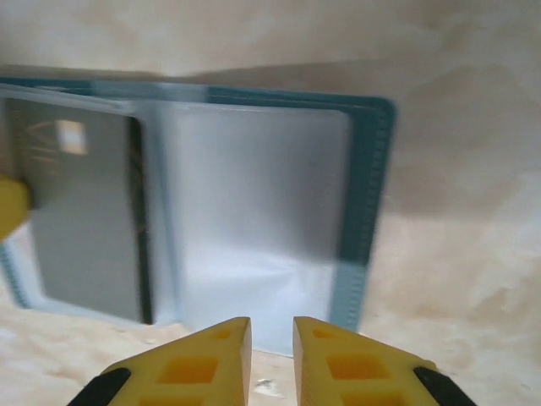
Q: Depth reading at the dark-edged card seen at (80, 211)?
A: approximately 4.9 inches
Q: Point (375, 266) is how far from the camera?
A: approximately 5.2 inches
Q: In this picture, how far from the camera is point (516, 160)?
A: approximately 4.3 inches
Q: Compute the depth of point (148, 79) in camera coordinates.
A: approximately 4.4 inches
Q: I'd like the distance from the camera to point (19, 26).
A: approximately 4.3 inches
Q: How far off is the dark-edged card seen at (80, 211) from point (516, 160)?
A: approximately 6.1 inches
